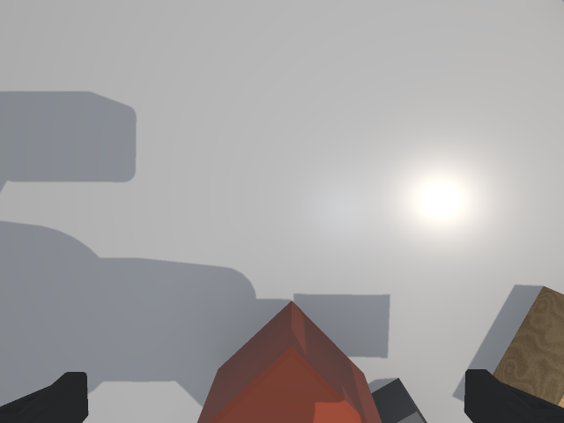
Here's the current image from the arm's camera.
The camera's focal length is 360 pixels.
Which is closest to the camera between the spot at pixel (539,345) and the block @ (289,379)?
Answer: Pretty sure it's the block @ (289,379).
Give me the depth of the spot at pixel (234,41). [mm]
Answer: 131 millimetres from the camera.
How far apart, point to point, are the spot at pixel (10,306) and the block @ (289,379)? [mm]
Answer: Looks like 119 millimetres.
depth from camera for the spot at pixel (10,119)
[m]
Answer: 0.136 metres.
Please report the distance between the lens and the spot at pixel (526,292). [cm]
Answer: It's 13.6 centimetres away.
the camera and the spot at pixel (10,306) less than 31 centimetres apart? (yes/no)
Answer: yes
